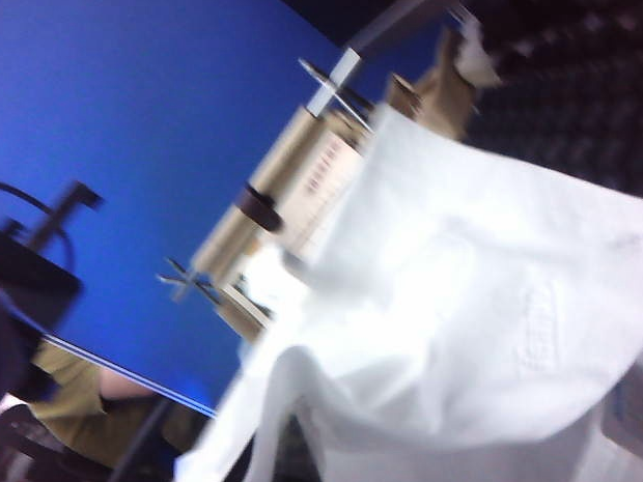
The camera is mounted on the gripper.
Prompt: Guess how far the spot at pixel (576, 168) is from the lens. Give it in mm. Number only.
Response: 237

Prompt: Estimate the distance that separates the spot at pixel (56, 140) and the spot at pixel (576, 168). Give it in mm. Number only.
Response: 490

Prompt: The spot at pixel (147, 472) closer than the spot at pixel (590, 132)? Yes or no?
Response: No

Prompt: Check whether the spot at pixel (83, 314) lies at a greater depth than the spot at pixel (624, 38). Yes or no?
Response: Yes

Prompt: Tell me which of the spot at pixel (56, 140) and the spot at pixel (66, 395) is more distant from the lens.
Response: spot at pixel (66, 395)

Prompt: Give an estimate of the distance between the spot at pixel (590, 132) and the spot at pixel (66, 395). Give it in mm. Number only.
Response: 1001

Prompt: If I drew a straight line from the spot at pixel (624, 38) to the spot at pixel (147, 472), how long would it be? Give it in mm. Number only.
Response: 955

